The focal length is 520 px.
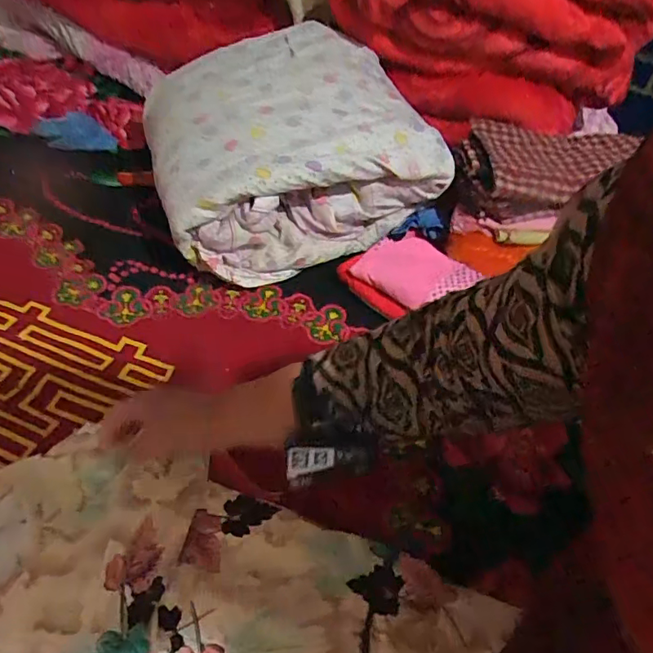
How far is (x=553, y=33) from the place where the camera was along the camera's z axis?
798 millimetres

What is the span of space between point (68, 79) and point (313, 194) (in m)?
0.675

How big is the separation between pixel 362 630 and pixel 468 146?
2.026ft

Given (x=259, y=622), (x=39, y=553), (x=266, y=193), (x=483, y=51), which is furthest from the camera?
(x=483, y=51)

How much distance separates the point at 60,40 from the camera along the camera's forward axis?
1.113 m

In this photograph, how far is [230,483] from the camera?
558 millimetres

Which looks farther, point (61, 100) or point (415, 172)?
point (61, 100)

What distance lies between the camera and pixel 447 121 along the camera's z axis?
964 millimetres

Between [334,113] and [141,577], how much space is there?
59.7cm

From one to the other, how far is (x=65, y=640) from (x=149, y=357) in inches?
13.01

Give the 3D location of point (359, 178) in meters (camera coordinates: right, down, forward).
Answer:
(0.045, -0.201, 0.712)

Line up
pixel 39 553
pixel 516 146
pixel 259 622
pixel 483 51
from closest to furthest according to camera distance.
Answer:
pixel 259 622, pixel 39 553, pixel 516 146, pixel 483 51

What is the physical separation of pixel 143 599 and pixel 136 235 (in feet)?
1.909

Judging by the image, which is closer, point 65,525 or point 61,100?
point 65,525

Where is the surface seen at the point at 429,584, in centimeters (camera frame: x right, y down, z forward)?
(10.0, 25.0, 50.7)

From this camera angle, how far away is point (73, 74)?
3.604ft

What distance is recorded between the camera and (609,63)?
800mm

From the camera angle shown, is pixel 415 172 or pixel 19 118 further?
pixel 19 118

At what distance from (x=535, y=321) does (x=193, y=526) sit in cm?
39.3

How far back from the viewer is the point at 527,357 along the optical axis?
30.7 cm

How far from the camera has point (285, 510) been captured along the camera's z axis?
1.778ft

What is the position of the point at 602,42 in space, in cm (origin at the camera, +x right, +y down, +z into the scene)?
(40.0, -41.2, 76.0)

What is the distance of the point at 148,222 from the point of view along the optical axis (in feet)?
2.891
